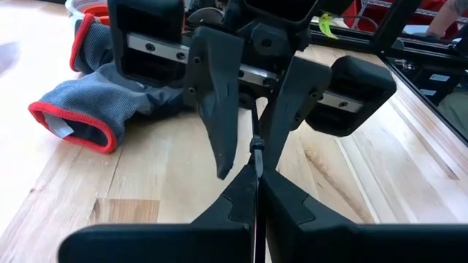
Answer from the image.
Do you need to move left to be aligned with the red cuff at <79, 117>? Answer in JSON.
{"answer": true}
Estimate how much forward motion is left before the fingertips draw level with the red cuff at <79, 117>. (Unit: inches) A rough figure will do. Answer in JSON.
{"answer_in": 3}
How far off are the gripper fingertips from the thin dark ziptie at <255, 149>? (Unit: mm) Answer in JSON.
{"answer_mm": 21}
